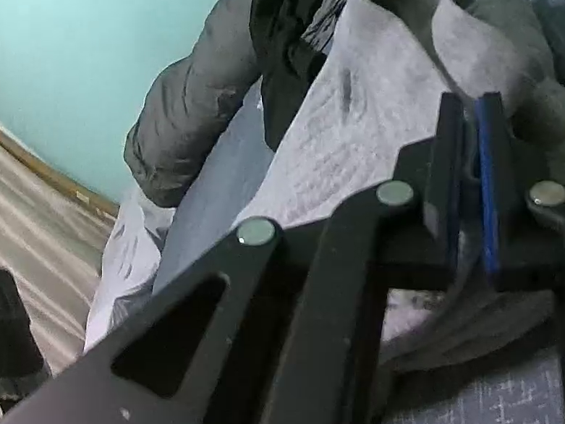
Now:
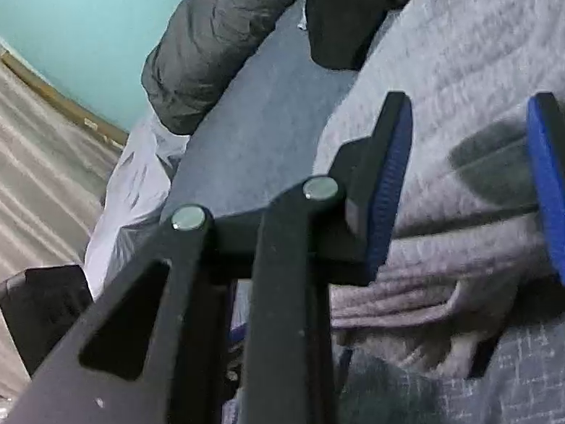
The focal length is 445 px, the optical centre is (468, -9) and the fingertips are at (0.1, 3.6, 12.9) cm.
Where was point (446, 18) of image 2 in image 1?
[317, 141]
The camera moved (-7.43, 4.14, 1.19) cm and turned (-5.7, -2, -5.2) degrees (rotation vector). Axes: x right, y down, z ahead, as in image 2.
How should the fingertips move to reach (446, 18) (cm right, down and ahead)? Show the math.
Same point in image 1: (317, 141)
Lens distortion: too large to triangulate
Depth: about 22.0 cm
Right of the camera = (x - centre x) * depth / focal length = (446 - 468) * 22.0 / 445 = -1.1 cm
Down from the camera = (y - centre y) * depth / focal length = (18 - (-9)) * 22.0 / 445 = 1.3 cm
From the fingertips = (right, down, depth) - fingertips = (-1.1, 1.3, 22.0) - (0.1, 3.6, 12.9) = (-1.2, -2.3, 9.1) cm
Between the fingers? no
